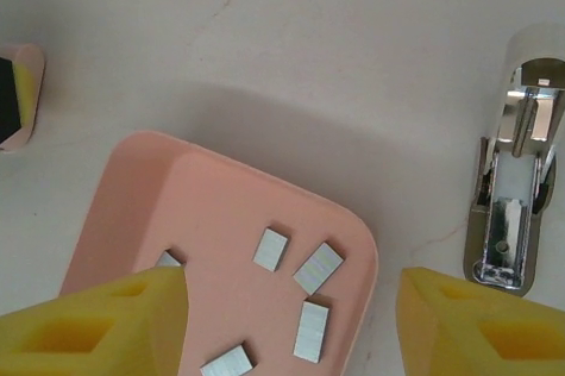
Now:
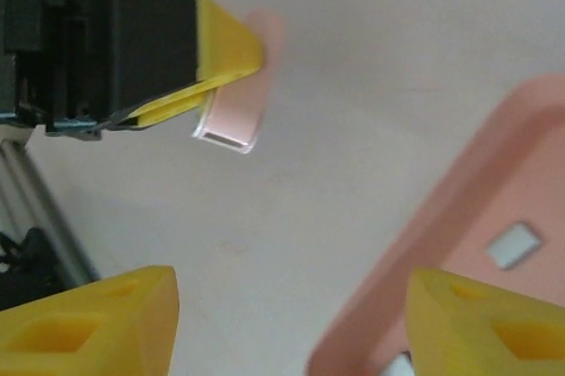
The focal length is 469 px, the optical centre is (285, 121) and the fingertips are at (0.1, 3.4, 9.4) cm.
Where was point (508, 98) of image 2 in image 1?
[113, 156]
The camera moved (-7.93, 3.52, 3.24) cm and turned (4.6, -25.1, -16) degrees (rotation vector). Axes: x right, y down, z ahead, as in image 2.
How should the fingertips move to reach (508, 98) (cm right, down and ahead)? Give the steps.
In image 1: (113, 156)
Lens distortion: small
With the camera's turn undone = (113, 156) rotated by (-4.6, 25.1, 16) degrees = (315, 173)
Shift in x = 315 − 508 = -193 px
Pixels from centre = 315 − 285 = 30 px
Depth = (focal length × move right − pixels from centre × move ahead) ÷ shift = (469 × (-7.93) − 30 × 3.24) ÷ (-193) = (-3719.17 − 97.2) ÷ (-193) = -3816.37 ÷ (-193) = 19.8 cm
Right of the camera = (x − centre x) × depth ÷ focal length = (508 − 285) × 19.8 ÷ 469 = 9.4 cm
Down from the camera = (y − centre y) × depth ÷ focal length = (98 − 121) × 19.8 ÷ 469 = -1.0 cm
From the fingertips = (right, down, depth) − fingertips = (9.4, -1.0, 19.8) − (0.1, 3.4, 9.4) = (9.3, -4.4, 10.4) cm
Between the fingers? no
